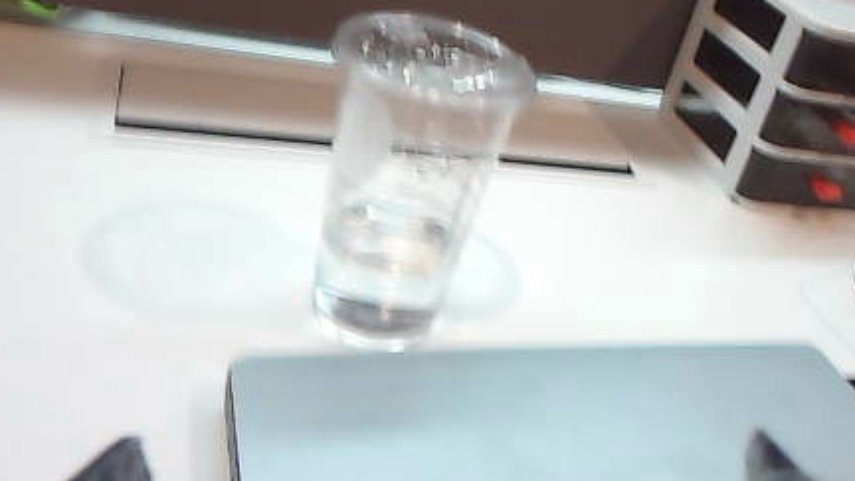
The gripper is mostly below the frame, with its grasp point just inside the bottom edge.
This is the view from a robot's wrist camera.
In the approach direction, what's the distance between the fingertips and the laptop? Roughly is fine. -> About 193 millimeters
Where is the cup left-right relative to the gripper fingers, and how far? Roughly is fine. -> 46 millimeters to the left
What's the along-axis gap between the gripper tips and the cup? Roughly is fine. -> About 268 millimeters
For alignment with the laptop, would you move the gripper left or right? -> Right
